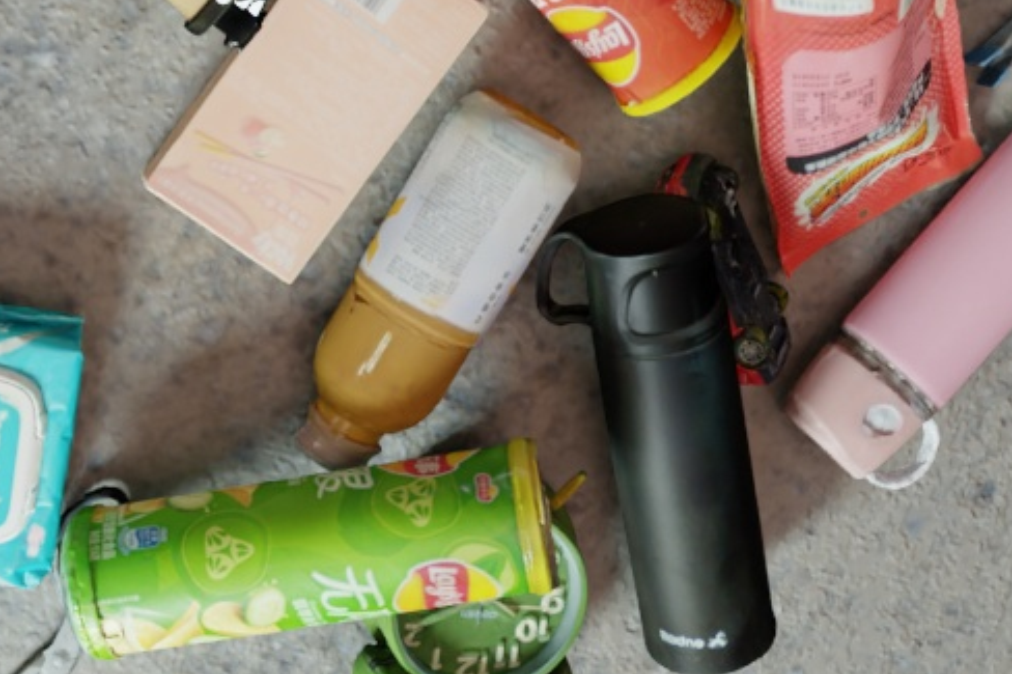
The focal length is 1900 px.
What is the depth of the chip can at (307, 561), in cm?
86.0
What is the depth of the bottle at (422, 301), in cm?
88.2
